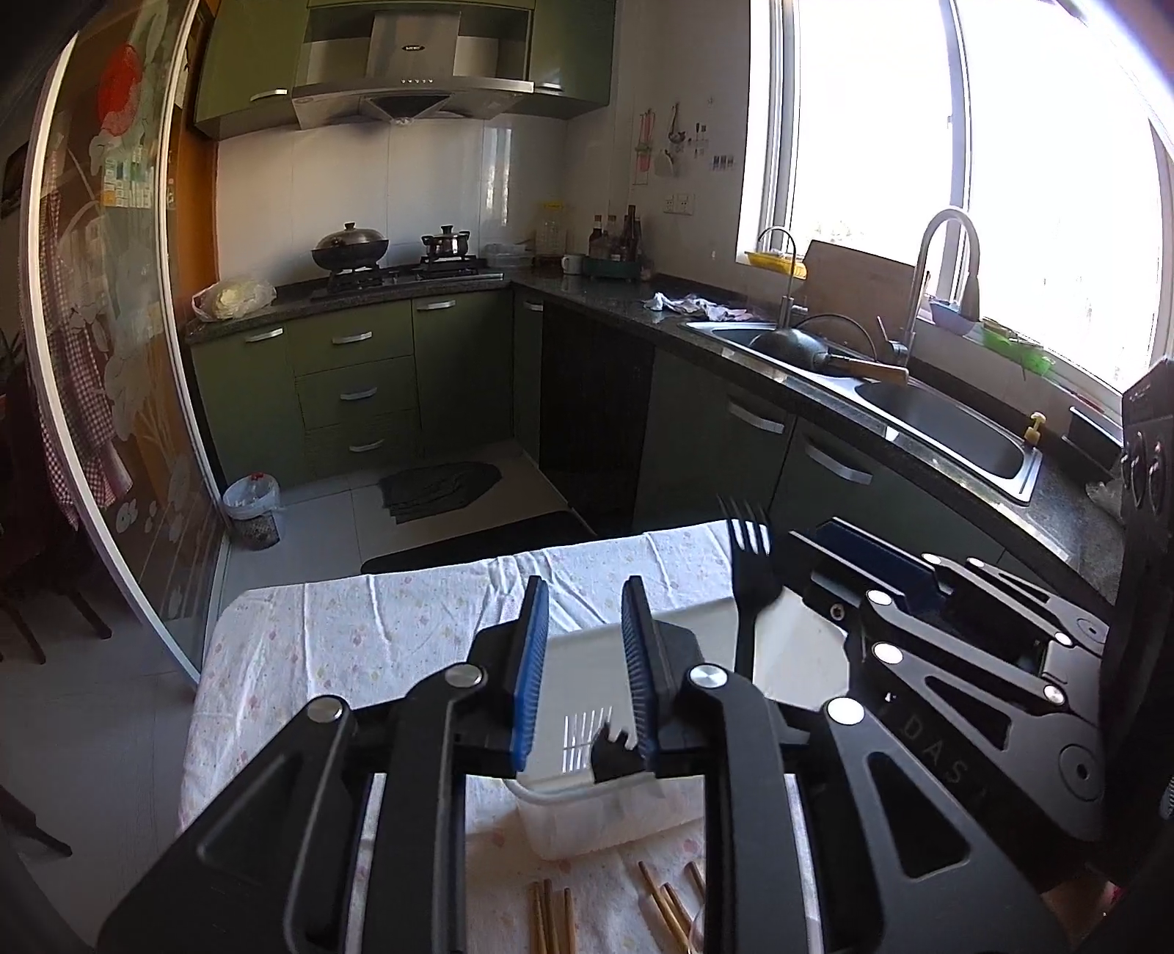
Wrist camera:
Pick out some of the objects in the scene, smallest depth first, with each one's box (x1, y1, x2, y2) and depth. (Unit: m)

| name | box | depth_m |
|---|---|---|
| wooden cutting board | [803, 240, 914, 360] | 0.954 |
| white plastic bag | [192, 277, 276, 321] | 1.159 |
| trash bin | [222, 472, 281, 550] | 1.293 |
| white plastic bag | [223, 472, 280, 520] | 1.361 |
| stainless steel pot | [312, 222, 389, 272] | 1.377 |
| black floor mat | [362, 511, 595, 574] | 1.592 |
| stainless steel pot | [421, 225, 470, 259] | 1.631 |
| green plastic basket | [583, 258, 641, 280] | 1.709 |

